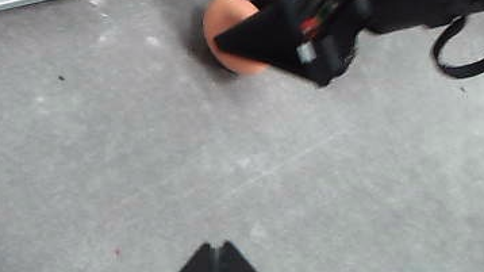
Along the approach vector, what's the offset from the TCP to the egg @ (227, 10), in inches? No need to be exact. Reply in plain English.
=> Along the tool axis, the egg @ (227, 10) sits beyond the tool tip by 12 inches.
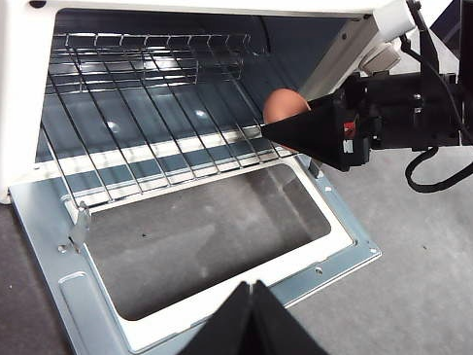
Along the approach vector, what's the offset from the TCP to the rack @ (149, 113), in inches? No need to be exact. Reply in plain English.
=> Along the tool axis, the rack @ (149, 113) sits beyond the tool tip by 13 inches.
